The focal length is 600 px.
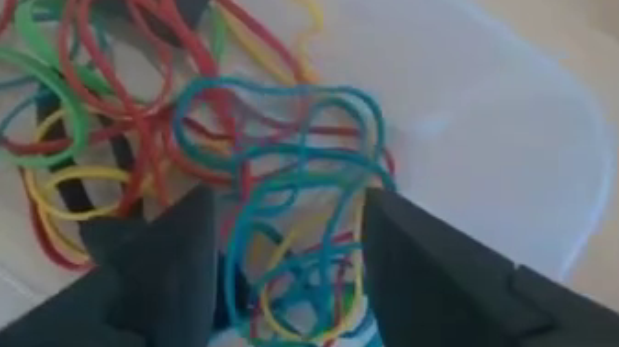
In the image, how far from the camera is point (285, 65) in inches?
7.94

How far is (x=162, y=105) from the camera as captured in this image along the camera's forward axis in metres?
0.178

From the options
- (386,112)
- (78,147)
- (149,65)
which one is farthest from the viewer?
(386,112)

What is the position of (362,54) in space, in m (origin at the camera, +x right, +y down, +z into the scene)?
(0.018, -0.043, 0.213)

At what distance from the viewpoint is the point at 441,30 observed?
21.9 centimetres

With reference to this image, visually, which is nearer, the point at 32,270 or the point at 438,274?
the point at 438,274

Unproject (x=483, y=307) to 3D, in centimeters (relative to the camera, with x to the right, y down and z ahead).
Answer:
(1.9, 1.4, 6.9)

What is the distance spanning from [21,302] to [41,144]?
0.057 m

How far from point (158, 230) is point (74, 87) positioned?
10.4 cm

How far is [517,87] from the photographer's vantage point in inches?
8.82

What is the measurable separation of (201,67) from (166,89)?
0.043 feet

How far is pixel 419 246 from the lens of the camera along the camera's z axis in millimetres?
84

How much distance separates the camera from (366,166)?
0.198 m

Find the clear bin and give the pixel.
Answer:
(511,144)

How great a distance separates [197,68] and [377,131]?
0.063 metres

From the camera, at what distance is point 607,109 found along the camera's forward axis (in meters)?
0.230

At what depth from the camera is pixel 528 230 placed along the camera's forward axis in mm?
223

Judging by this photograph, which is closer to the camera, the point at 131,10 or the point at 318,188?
the point at 131,10
